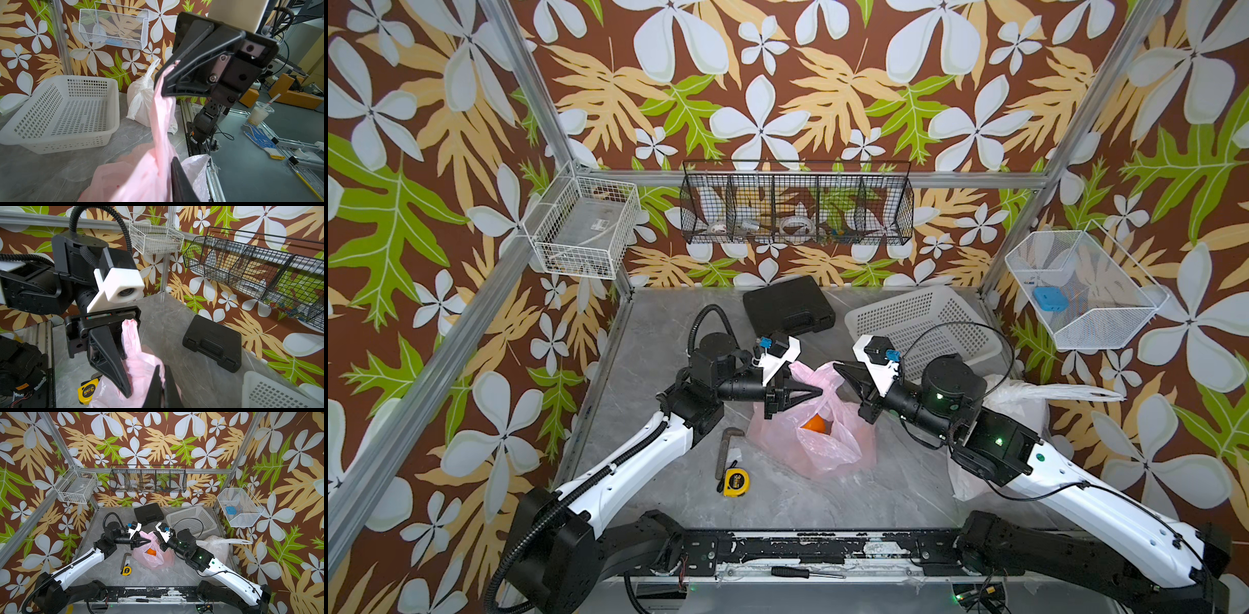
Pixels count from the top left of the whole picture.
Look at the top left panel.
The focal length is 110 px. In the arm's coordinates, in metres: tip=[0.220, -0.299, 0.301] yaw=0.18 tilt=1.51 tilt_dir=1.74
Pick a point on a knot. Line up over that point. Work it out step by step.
Knot: at (146, 82)
Going straight down, the gripper lands at: (161, 163)
Gap right in the picture ≈ -0.046 m
Gap up in the picture ≈ 0.429 m
Picture right, in the arm's axes = (cos(yaw), sin(yaw)) = (cos(0.18), sin(0.18)) = (0.984, 0.179)
Picture up, in the arm's axes = (-sin(yaw), cos(yaw)) = (-0.179, 0.984)
Move = gap right * picture right + gap up * picture up = -0.046 * (0.984, 0.179) + 0.429 * (-0.179, 0.984) = (-0.122, 0.414) m
Target = tip + move = (0.220, -0.299) + (-0.122, 0.414) = (0.098, 0.115) m
Distance to move = sqrt((-0.122)^2 + 0.414^2) = 0.432 m
Lined up already (within 0.02 m)? 0.432 >= 0.02, so no
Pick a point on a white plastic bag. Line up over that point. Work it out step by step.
White plastic bag: at (142, 105)
Going straight down, the gripper lands at: (161, 163)
Gap right in the picture ≈ -0.046 m
Gap up in the picture ≈ 0.341 m
Picture right, in the arm's axes = (cos(yaw), sin(yaw)) = (cos(0.18), sin(0.18)) = (0.984, 0.179)
Picture up, in the arm's axes = (-sin(yaw), cos(yaw)) = (-0.179, 0.984)
Move = gap right * picture right + gap up * picture up = -0.046 * (0.984, 0.179) + 0.341 * (-0.179, 0.984) = (-0.106, 0.327) m
Target = tip + move = (0.220, -0.299) + (-0.106, 0.327) = (0.114, 0.028) m
Distance to move = sqrt((-0.106)^2 + 0.327^2) = 0.344 m
Lined up already (within 0.02 m)? 0.344 >= 0.02, so no
